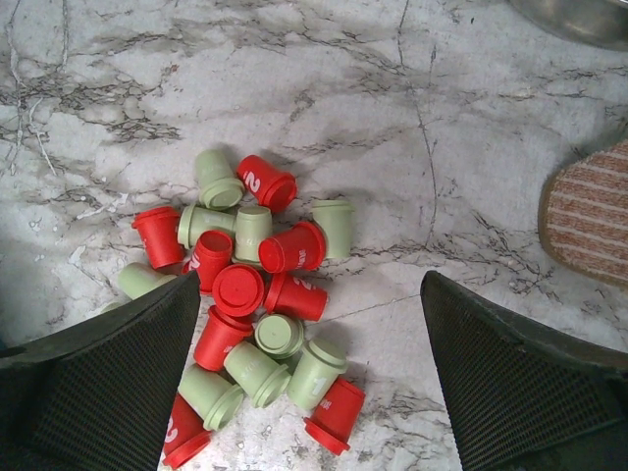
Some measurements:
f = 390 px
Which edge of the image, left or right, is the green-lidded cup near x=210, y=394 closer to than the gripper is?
left
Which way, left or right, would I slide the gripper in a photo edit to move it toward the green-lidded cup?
left
